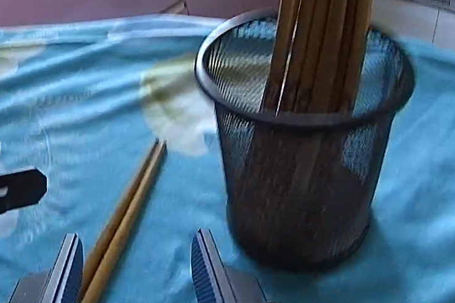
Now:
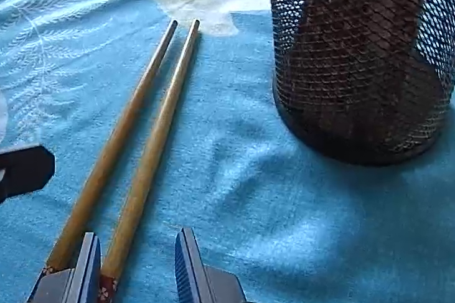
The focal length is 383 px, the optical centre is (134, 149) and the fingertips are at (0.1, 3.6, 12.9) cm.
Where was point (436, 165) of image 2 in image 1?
[350, 272]
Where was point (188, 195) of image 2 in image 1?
[151, 288]
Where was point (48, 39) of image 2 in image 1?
[53, 141]
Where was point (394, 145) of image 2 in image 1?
[314, 258]
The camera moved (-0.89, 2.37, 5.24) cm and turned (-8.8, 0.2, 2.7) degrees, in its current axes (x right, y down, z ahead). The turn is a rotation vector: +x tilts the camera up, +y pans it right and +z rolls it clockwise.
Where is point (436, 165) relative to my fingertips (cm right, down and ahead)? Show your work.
Same point in image 1: (350, 272)
Lens distortion: too large to triangulate
Depth by eye ≈ 11.2 cm
Right of the camera ≈ 11.5 cm
Down from the camera ≈ 0.6 cm
Offset = (right, down, depth) - fingertips = (11.5, 0.6, 11.2) - (0.1, 3.6, 12.9) = (11.4, -3.0, -1.7) cm
Would the fingertips close on that exact spot? no
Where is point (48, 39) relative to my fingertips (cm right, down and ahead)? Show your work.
Same point in image 1: (53, 141)
Lens distortion: too large to triangulate
Depth by eye ≈ 24.2 cm
Right of the camera ≈ -5.7 cm
Down from the camera ≈ -7.3 cm
Offset = (right, down, depth) - fingertips = (-5.7, -7.3, 24.2) - (0.1, 3.6, 12.9) = (-5.8, -10.9, 11.3) cm
Would the fingertips close on that exact spot? no
